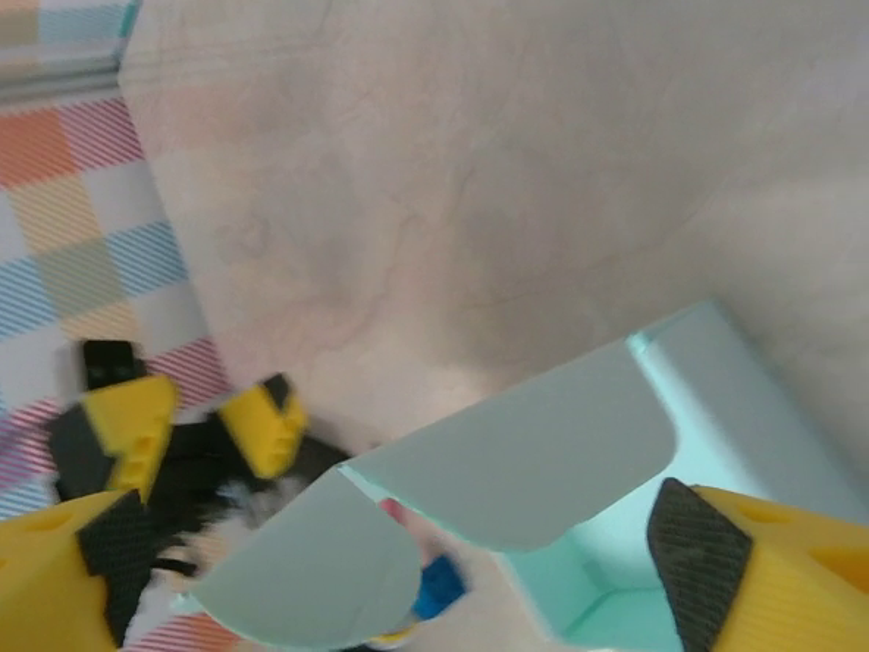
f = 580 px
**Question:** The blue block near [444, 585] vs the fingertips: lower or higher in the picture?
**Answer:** Lower.

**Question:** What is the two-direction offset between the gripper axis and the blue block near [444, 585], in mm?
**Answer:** Right: 34 mm, down: 287 mm.

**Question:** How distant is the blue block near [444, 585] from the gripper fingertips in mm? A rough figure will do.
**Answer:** ~356 mm.

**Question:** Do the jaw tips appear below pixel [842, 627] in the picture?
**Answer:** No.

